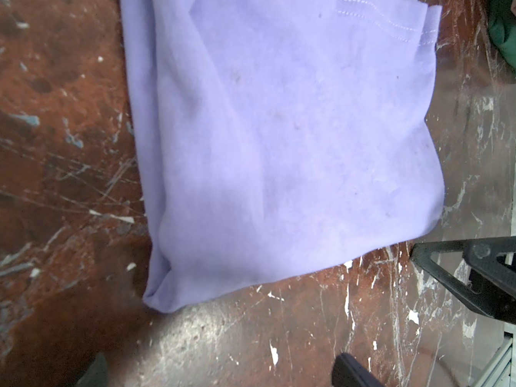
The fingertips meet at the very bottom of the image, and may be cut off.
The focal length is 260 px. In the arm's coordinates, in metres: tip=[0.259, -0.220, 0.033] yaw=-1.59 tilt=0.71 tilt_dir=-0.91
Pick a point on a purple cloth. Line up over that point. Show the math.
Purple cloth: pixel (281, 87)
Spot straight below the gripper: (184, 341)
Error right in the picture ≈ 0.041 m
Error up in the picture ≈ 0.108 m
Picture right, in the arm's axes = (cos(yaw), sin(yaw)) = (cos(-1.59), sin(-1.59)) = (-0.019, -1.000)
Picture up, in the arm's axes = (-sin(yaw), cos(yaw)) = (1.000, -0.019)
Move = error right × picture right + error up × picture up = 0.041 × (-0.019, -1.000) + 0.108 × (1.000, -0.019) = (0.107, -0.043) m
New position = tip + move = (0.259, -0.220) + (0.107, -0.043) = (0.366, -0.263) m
Length of the move = √(0.107² + (-0.043)²) = 0.115 m
Lined up before moving (within 0.02 m)? 0.115 ≥ 0.02, so no
